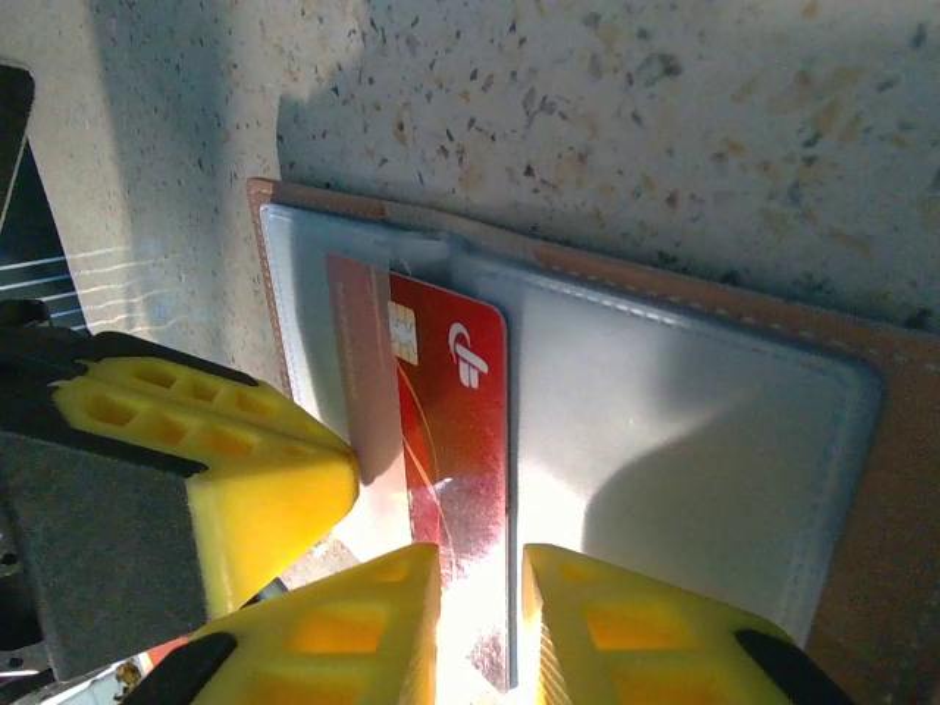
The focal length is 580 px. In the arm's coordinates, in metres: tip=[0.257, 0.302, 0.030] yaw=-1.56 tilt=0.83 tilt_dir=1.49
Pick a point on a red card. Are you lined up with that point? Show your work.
Red card: at (456, 426)
Spot straight below the gripper: (530, 538)
Gap right in the picture ≈ -0.016 m
Gap up in the picture ≈ 0.016 m
Picture right, in the arm's axes = (cos(yaw), sin(yaw)) = (cos(-1.56), sin(-1.56)) = (0.011, -1.000)
Picture up, in the arm's axes = (-sin(yaw), cos(yaw)) = (1.000, 0.011)
Move = gap right * picture right + gap up * picture up = -0.016 * (0.011, -1.000) + 0.016 * (1.000, 0.011) = (0.016, 0.016) m
New position = tip + move = (0.257, 0.302) + (0.016, 0.016) = (0.273, 0.318) m
Length of the move = sqrt(0.016^2 + 0.016^2) = 0.023 m
Lined up (within 0.02 m)? 0.023 >= 0.02, so no
